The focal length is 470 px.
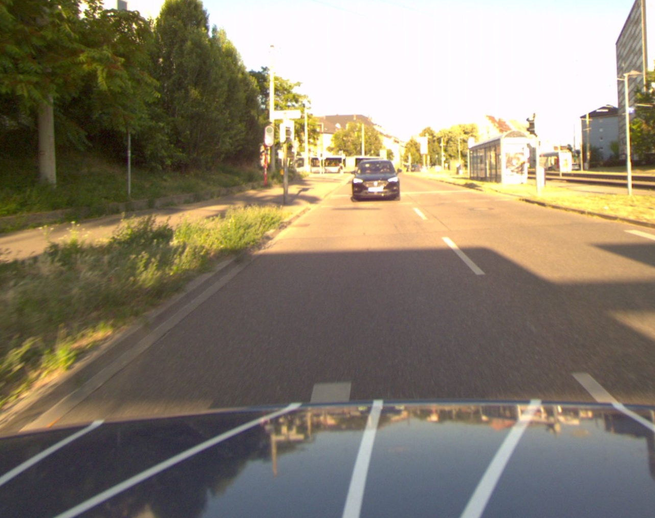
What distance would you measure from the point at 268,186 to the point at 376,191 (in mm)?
10890

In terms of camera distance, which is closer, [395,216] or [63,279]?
[63,279]

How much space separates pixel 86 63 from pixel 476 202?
12.9 meters

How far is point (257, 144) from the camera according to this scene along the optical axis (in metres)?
31.2

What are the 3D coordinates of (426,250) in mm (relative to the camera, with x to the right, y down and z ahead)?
(1884, -183, 8646)

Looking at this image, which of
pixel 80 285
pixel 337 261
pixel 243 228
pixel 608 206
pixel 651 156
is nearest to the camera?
pixel 80 285

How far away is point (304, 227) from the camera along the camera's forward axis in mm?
12396

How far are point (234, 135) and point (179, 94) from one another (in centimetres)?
335

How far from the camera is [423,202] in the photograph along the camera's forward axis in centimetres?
1759

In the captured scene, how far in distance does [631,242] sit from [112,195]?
42.1 ft

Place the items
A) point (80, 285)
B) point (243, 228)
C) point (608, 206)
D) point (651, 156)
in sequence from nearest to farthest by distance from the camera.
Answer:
point (80, 285)
point (243, 228)
point (608, 206)
point (651, 156)

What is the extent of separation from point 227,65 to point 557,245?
19.9 m

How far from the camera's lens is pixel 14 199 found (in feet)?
35.6

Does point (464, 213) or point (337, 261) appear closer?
point (337, 261)

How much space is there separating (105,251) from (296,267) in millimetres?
2838

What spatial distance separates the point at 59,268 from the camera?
21.3ft

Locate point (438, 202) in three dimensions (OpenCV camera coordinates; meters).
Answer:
(4.31, -2.14, 17.41)

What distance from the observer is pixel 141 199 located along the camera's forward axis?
14281mm

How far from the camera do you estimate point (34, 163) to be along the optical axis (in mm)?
14576

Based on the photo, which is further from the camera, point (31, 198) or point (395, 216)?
point (395, 216)

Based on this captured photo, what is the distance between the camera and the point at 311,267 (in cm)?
782

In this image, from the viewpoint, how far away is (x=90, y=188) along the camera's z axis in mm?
13757

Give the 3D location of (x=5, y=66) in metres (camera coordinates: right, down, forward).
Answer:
(-5.77, -3.51, 8.61)
